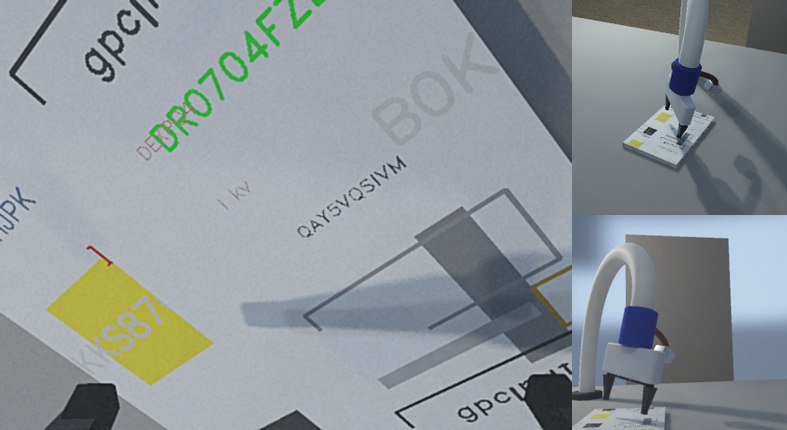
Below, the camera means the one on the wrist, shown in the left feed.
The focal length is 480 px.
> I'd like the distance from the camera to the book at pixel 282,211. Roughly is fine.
The camera is 12cm from the book at pixel 282,211.
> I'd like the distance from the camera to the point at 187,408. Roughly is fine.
The camera is 16cm from the point at 187,408.
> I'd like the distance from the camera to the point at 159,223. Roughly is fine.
The camera is 13cm from the point at 159,223.
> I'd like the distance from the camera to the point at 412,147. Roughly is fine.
The camera is 11cm from the point at 412,147.
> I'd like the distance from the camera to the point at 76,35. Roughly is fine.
The camera is 10cm from the point at 76,35.
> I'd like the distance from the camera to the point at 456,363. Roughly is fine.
The camera is 14cm from the point at 456,363.
